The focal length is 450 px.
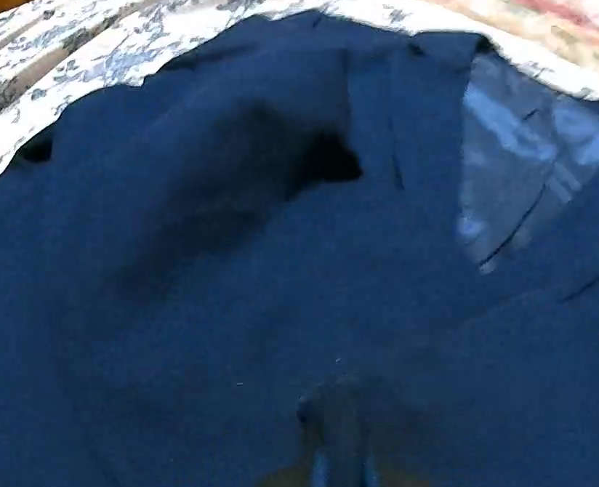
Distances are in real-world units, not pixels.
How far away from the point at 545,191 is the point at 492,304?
0.278ft

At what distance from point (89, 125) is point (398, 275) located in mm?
165

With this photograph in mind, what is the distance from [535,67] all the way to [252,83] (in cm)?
26.4

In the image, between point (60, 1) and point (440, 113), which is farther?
point (60, 1)

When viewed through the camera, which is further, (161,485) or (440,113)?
(440,113)

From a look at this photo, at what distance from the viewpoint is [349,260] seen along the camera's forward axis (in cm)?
16.0

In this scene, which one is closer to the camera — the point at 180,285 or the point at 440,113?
the point at 180,285

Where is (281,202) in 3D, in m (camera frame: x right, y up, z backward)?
(-0.007, 0.017, -0.182)

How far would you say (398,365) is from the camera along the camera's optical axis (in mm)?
130

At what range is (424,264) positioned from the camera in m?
0.161

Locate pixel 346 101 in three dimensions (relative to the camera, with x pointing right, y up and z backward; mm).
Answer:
(23, 76, -233)

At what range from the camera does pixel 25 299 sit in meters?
0.147

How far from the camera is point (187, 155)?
6.93 inches

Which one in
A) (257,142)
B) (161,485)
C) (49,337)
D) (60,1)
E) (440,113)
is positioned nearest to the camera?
(161,485)

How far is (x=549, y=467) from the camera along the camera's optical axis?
105mm

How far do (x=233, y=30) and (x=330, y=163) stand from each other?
0.145 m

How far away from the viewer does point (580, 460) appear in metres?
0.107

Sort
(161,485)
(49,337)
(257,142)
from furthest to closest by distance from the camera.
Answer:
(257,142) → (49,337) → (161,485)

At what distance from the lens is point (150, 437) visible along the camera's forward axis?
11.3 cm

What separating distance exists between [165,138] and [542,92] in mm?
244

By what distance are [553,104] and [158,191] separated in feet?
0.815

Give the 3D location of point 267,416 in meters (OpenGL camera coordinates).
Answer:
(-0.010, -0.047, -0.118)

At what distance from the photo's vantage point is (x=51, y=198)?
0.583 feet
